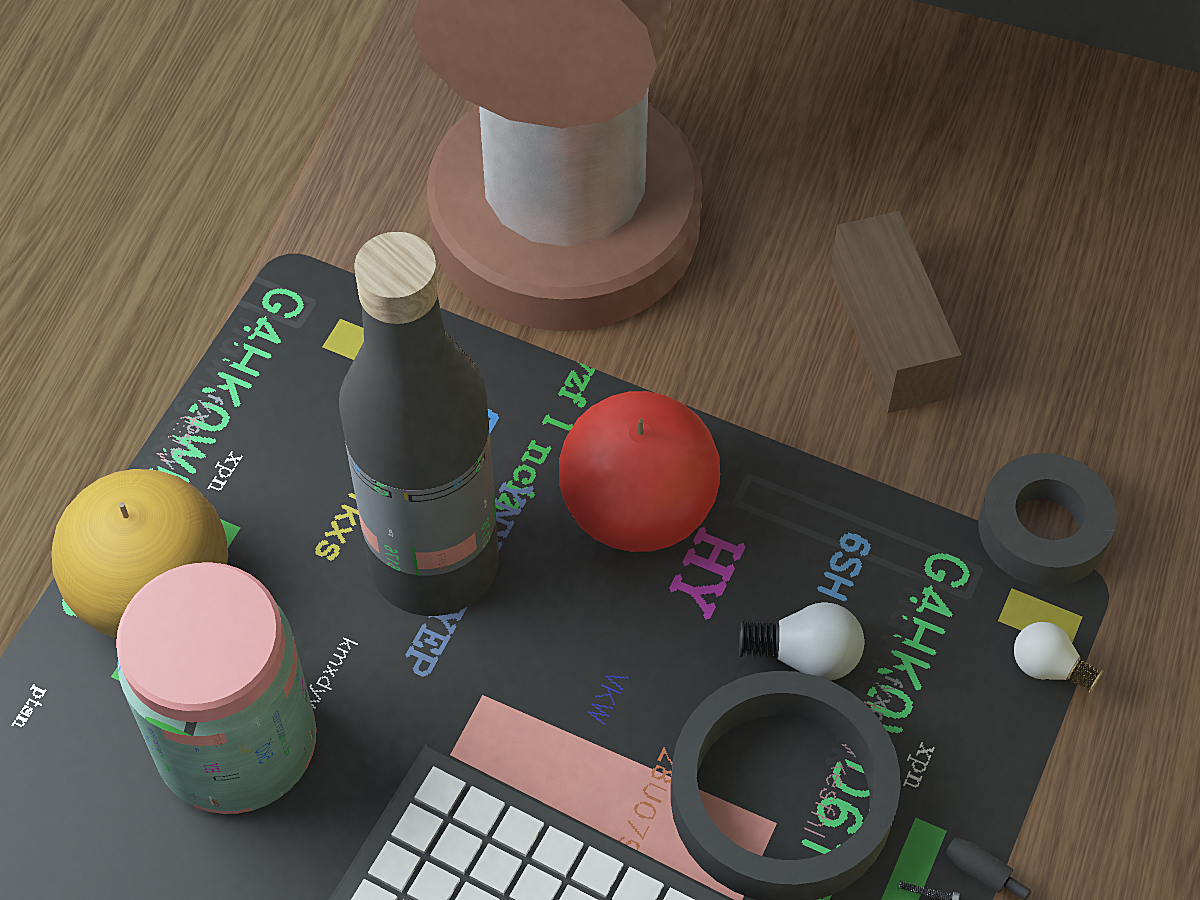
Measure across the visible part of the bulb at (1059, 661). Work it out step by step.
Actual span ~ 3.9 cm
Endpoints: (1019, 635), (1095, 685)
Span in the image = sqrt((1095 - 1019)**2 + (685 - 635)**2) = 91 px
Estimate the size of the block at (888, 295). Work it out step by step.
Actual span ~ 9.6 cm
Endpoints: (858, 220), (932, 402)
Span in the image = sqrt((932 - 858)**2 + (402 - 220)**2) = 196 px
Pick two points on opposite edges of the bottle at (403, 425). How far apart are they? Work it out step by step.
Actual span ~ 5.8 cm
Endpoints: (344, 435), (487, 411)
Span in the image = sqrt((487 - 344)**2 + (435 - 411)**2) = 145 px
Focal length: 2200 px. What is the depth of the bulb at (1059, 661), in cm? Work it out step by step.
Distance from the camera = focal length * actual span / span in the image = 2200 * 3.9 / 91 = 94.3 cm
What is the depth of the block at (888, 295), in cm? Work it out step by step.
Distance from the camera = focal length * actual span / span in the image = 2200 * 9.6 / 196 = 107.8 cm
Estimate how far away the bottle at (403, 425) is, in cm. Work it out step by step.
Distance from the camera = focal length * actual span / span in the image = 2200 * 5.8 / 145 = 88.0 cm
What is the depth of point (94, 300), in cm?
204.8
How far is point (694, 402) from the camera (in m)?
1.055
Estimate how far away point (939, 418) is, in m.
1.051
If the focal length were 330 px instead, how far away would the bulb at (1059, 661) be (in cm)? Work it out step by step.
Distance from the camera = focal length * actual span / span in the image = 330 * 3.9 / 91 = 14.1 cm
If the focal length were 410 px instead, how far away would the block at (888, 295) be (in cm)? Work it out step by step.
Distance from the camera = focal length * actual span / span in the image = 410 * 9.6 / 196 = 20.1 cm
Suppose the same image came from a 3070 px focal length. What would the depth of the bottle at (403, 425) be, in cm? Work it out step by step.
Distance from the camera = focal length * actual span / span in the image = 3070 * 5.8 / 145 = 122.8 cm
